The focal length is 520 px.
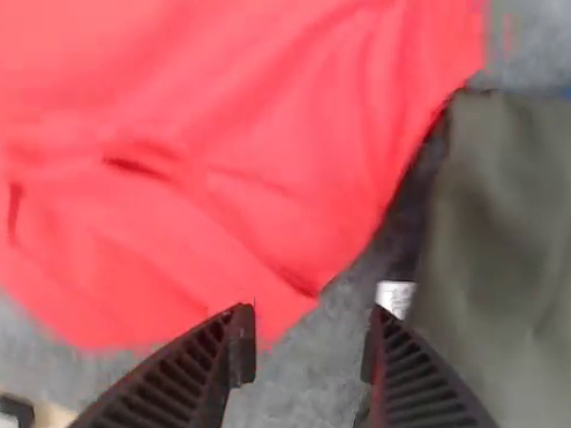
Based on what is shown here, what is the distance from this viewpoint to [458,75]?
205 mm

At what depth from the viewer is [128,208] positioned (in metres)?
0.198

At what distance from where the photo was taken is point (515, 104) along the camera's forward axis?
6.58 inches

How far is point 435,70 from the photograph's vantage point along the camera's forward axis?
0.203 metres

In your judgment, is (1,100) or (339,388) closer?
(1,100)

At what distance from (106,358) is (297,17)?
152mm

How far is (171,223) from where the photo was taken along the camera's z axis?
0.201m

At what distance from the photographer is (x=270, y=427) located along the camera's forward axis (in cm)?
22.8

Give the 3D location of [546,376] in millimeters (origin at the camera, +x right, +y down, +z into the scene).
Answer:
(97, 61, 196)

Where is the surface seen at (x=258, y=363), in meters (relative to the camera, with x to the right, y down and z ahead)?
(-0.011, 0.064, 0.221)

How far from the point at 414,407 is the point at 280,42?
5.62 inches

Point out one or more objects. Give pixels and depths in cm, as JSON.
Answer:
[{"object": "olive shirt", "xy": [524, 258], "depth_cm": 18.0}]

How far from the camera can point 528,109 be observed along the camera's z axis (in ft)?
0.548

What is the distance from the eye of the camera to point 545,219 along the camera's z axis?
0.177 meters

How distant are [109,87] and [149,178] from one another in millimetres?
35

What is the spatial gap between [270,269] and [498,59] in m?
0.123

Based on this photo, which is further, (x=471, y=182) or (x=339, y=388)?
(x=339, y=388)
